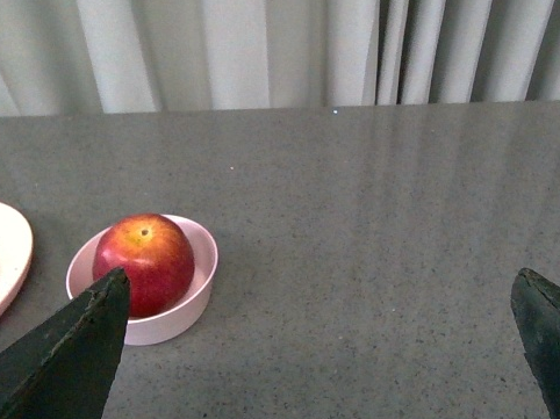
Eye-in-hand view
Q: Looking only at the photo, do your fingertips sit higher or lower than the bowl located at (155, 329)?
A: Higher.
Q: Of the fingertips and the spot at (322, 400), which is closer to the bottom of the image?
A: The spot at (322, 400).
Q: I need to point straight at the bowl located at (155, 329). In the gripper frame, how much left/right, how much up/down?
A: 10.6 centimetres left / 20.8 centimetres down.
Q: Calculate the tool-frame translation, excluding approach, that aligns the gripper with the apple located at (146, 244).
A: 11.3 centimetres left / 15.3 centimetres down.
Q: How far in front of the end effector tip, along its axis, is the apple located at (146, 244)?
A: Approx. 20.6 centimetres.
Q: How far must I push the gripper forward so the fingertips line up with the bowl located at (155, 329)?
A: Approx. 17.1 centimetres.
